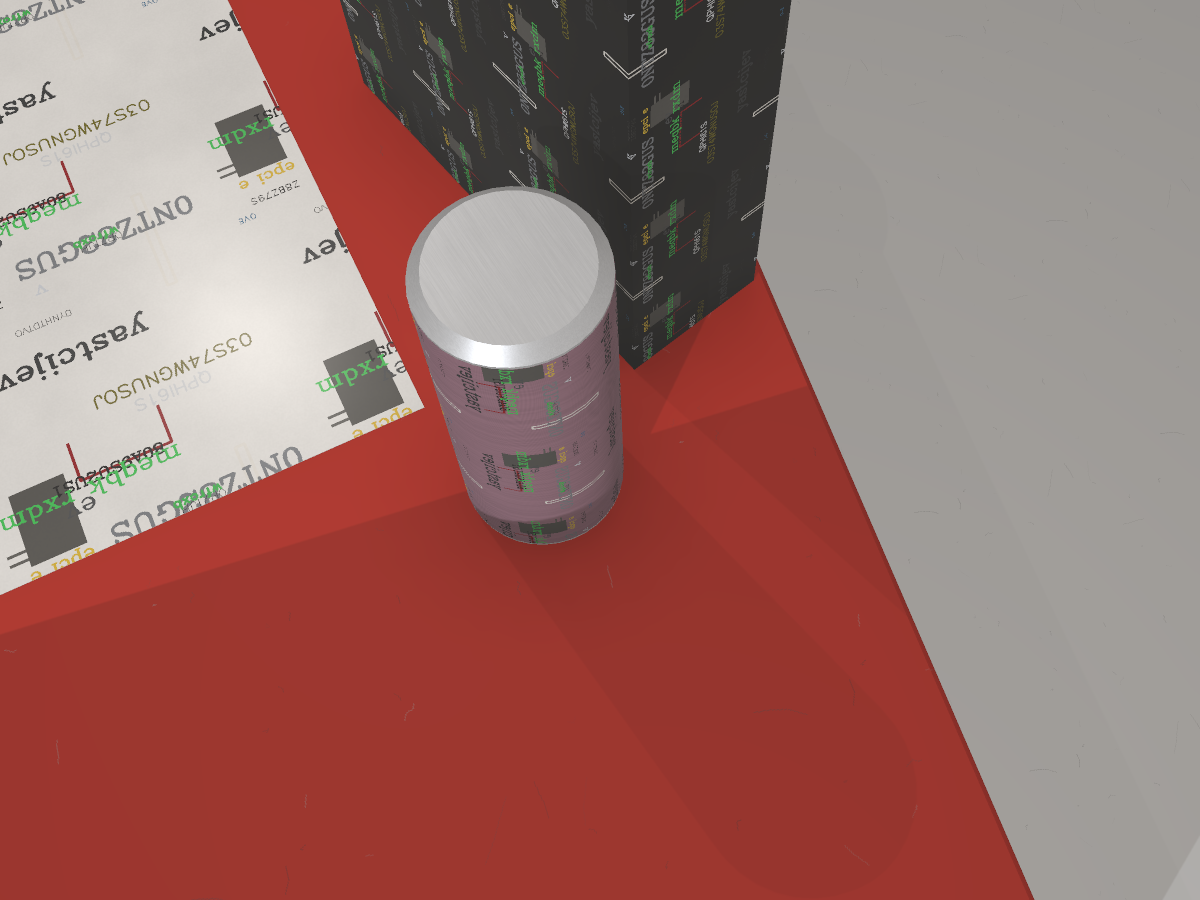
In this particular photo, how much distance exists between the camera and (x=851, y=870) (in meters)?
0.415

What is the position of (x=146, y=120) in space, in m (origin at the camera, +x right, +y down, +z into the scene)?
(-0.174, -0.126, 0.535)

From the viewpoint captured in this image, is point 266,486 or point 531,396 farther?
point 266,486

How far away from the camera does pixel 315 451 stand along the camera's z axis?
47.6 centimetres

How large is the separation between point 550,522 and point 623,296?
7.6cm

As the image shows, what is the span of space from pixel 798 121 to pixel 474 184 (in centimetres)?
113.8

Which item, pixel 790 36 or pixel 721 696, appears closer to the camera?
pixel 721 696

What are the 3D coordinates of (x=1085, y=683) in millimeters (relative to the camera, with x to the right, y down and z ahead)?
(454, 219, 1304)

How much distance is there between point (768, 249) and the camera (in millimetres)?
1506

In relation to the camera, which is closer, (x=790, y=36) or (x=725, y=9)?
(x=725, y=9)

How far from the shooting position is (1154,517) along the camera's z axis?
136.8cm

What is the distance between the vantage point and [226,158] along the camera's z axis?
526 mm

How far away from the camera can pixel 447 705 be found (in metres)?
0.439

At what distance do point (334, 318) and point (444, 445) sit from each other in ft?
0.214

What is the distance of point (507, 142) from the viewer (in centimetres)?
44.4

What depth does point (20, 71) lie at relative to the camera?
1.792 feet

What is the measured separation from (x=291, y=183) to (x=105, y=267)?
0.243ft

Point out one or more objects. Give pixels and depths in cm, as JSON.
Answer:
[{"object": "can", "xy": [524, 357], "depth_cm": 34.0}]
